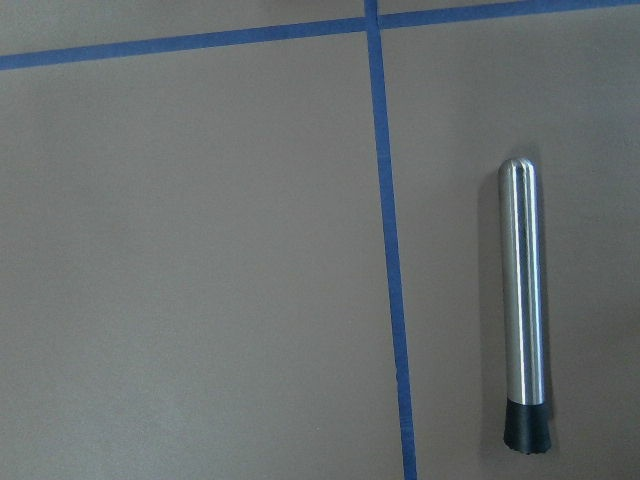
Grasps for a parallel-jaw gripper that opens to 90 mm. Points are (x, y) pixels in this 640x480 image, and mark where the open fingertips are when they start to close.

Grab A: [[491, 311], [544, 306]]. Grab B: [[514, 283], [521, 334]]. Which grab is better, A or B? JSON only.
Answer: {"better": "A", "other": "too_narrow"}

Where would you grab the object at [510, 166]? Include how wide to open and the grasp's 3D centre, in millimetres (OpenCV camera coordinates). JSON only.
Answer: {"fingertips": [[486, 305], [550, 301]], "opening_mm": 47, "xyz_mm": [145, 45, 340]}

